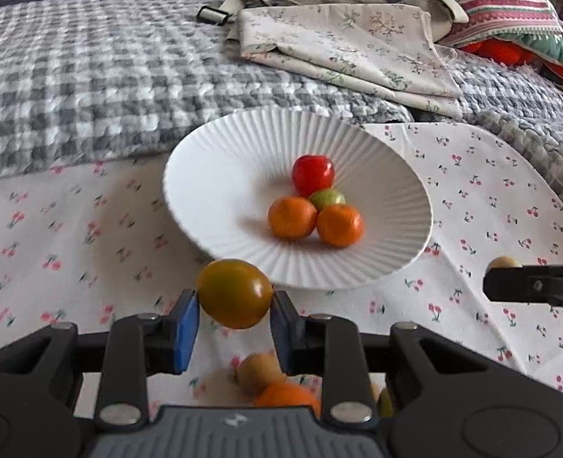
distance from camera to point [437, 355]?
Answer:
I'd estimate 3.5 inches.
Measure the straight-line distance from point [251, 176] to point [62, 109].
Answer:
The distance is about 7.7 inches.
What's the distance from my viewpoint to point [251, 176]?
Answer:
13.6 inches from the camera.
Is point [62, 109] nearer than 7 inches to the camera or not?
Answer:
no
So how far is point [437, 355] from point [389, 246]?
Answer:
That's roughly 8.0 inches.
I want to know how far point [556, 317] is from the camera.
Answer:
Somewhere near 11.4 inches.
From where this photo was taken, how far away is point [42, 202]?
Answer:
The camera is 11.6 inches from point [42, 202].
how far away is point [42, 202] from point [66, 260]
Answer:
It's about 2.9 inches.
